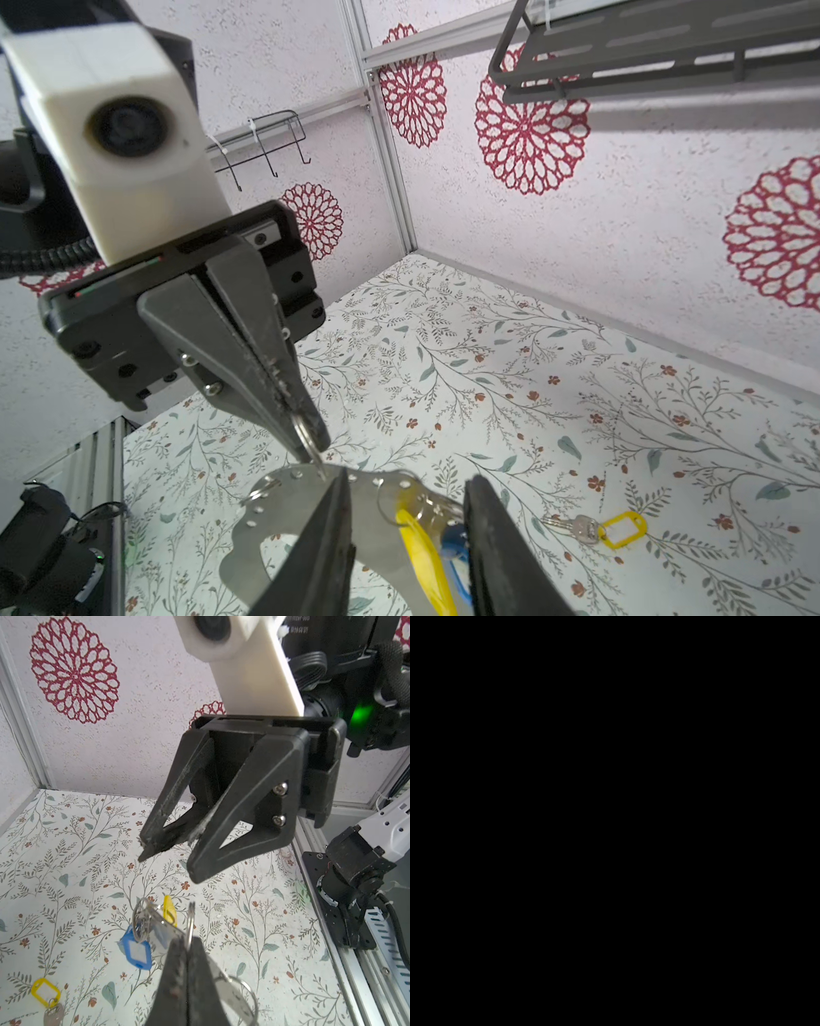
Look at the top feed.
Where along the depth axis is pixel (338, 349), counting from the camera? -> 67.6 centimetres
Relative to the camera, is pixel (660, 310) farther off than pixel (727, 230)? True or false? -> True
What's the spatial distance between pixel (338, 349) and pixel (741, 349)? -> 62.2 centimetres
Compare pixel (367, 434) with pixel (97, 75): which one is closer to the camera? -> Pixel (97, 75)
